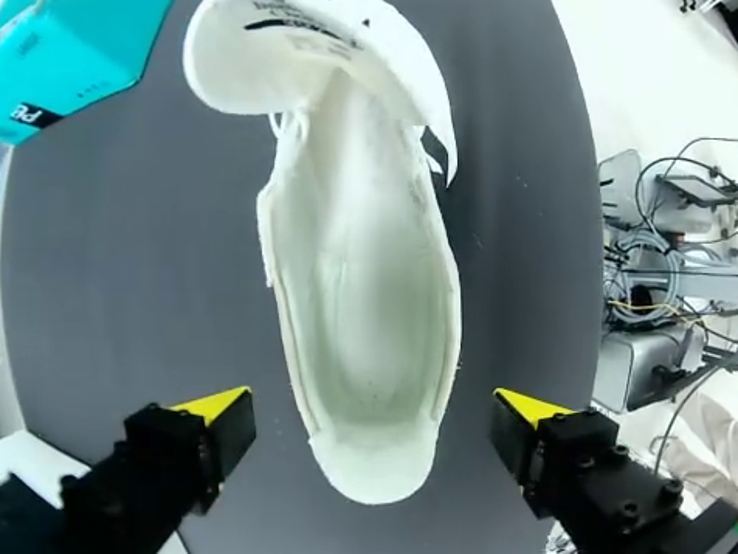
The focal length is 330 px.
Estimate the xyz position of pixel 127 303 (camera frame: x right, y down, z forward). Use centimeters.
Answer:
(-20.2, 2.2, 21.9)

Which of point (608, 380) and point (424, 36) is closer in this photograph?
point (424, 36)

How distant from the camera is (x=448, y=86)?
21.0 centimetres

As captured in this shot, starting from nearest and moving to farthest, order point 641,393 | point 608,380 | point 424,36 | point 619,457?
point 619,457
point 424,36
point 641,393
point 608,380

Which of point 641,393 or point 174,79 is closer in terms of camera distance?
point 174,79

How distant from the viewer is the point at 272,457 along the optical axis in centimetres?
22.1

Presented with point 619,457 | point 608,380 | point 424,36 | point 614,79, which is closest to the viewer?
point 619,457

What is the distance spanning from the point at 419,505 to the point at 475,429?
0.085 m

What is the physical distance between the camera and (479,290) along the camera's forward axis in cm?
21.5

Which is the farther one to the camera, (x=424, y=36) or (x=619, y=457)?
(x=424, y=36)

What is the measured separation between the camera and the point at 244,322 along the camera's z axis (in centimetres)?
21.8

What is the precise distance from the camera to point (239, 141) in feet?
0.702

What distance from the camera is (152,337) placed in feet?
0.719

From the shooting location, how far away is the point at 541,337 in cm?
21.6

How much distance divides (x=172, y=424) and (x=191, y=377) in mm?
179

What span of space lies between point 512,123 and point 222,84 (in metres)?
0.212

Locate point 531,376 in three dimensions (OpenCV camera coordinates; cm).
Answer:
(12.2, 7.5, 21.7)

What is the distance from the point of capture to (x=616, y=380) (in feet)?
2.307

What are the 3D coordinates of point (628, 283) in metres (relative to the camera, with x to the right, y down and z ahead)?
(0.815, 0.020, 0.787)

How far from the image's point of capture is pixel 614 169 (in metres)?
0.716

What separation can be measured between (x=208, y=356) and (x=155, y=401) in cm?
7.7

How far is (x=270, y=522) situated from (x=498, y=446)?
24.7 cm

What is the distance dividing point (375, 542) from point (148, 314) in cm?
28.0
